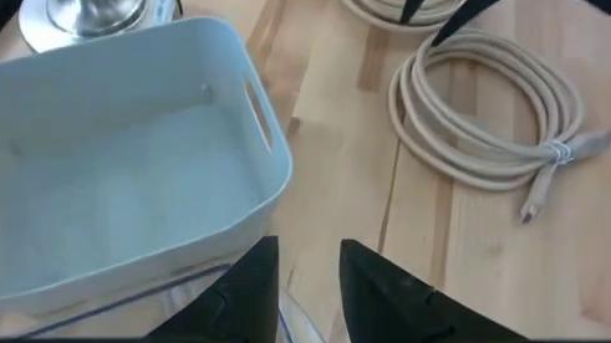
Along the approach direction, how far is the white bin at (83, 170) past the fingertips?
Approx. 20 centimetres.
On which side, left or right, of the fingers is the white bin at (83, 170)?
Pretty sure it's left.
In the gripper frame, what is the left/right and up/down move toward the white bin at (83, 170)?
Move 16 centimetres left and 4 centimetres down.
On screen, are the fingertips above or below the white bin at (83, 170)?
The fingertips appear below the white bin at (83, 170) in the picture.
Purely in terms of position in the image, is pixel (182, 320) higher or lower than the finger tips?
Pixel (182, 320) is lower in the image.
